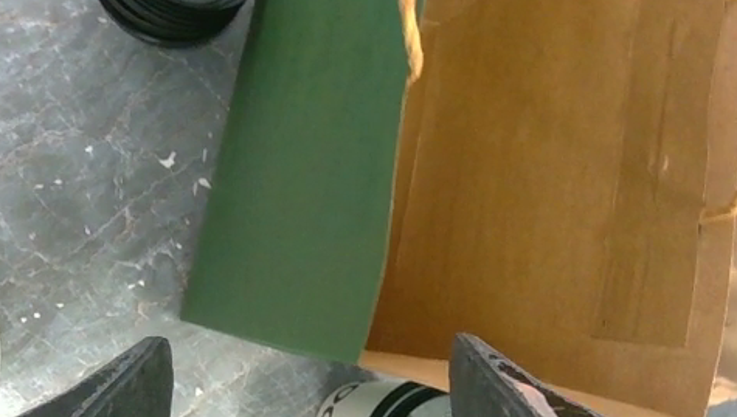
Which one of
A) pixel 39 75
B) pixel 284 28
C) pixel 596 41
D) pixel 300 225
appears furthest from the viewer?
pixel 39 75

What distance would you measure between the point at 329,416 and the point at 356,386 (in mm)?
24

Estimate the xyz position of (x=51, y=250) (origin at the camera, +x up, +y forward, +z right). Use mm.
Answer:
(-24, 371, -182)

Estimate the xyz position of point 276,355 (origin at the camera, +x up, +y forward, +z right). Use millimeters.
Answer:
(-94, 417, -59)

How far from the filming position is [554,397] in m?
0.11

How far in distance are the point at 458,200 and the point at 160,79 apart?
198 mm

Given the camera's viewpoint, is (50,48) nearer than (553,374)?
No

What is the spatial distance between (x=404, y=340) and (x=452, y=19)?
0.623ft

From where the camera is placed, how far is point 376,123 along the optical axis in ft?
0.59

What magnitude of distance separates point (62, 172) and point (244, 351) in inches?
5.97

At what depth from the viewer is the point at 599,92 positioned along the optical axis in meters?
0.28

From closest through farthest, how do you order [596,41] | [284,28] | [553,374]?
[553,374], [596,41], [284,28]

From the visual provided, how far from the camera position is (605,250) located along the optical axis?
9.91 inches

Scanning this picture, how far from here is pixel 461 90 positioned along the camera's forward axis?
0.38 m

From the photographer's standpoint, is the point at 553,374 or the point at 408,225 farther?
the point at 408,225

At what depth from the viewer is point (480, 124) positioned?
0.35 meters

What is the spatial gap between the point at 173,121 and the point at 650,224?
0.28m

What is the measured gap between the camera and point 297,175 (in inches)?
9.40

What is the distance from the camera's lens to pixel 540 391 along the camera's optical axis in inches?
4.31

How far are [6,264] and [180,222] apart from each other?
101mm

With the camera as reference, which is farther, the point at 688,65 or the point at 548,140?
the point at 548,140

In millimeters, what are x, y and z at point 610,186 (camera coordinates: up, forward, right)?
(7, 259, 89)

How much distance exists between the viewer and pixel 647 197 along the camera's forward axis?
241 millimetres
